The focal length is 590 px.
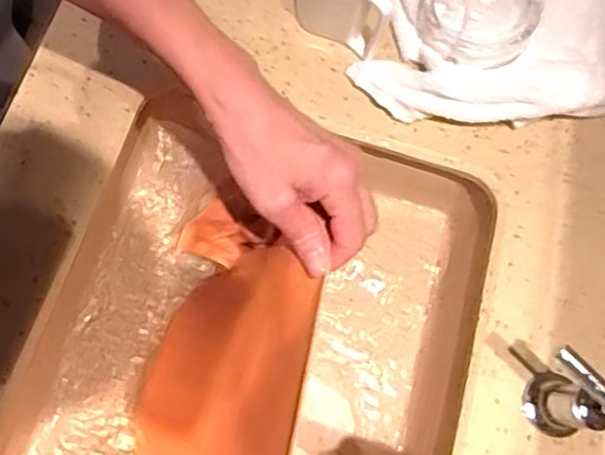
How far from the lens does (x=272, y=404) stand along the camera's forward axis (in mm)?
465

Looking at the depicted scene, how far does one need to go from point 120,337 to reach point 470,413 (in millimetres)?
337

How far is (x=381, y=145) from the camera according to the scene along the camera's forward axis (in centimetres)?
57.1

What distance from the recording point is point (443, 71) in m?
0.563

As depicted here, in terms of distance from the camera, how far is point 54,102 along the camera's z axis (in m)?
0.534

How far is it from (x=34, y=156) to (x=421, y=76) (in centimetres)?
36.3

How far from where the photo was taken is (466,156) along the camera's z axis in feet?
1.860

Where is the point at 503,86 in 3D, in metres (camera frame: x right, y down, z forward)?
(0.181, -0.129, 0.549)

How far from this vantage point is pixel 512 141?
0.573m

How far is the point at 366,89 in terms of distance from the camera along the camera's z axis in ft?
1.854

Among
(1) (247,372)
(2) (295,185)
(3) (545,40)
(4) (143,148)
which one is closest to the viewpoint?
(2) (295,185)

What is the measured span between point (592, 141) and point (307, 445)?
400mm

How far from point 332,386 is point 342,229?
27.0cm

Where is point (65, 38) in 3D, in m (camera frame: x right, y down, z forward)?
(-0.233, -0.185, 0.552)

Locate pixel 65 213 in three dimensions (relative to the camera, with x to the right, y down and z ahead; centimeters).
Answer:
(-21.1, -1.2, 50.8)

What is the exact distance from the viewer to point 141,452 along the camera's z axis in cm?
57.1

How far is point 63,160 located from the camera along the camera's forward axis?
51.8 centimetres

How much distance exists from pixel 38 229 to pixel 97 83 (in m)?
0.150

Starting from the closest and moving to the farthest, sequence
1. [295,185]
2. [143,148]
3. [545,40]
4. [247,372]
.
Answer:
[295,185]
[247,372]
[545,40]
[143,148]

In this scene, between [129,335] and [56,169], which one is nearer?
[56,169]

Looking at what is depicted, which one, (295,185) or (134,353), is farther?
(134,353)

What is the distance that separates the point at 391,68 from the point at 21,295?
1.291 ft

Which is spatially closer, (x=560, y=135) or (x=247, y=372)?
(x=247, y=372)
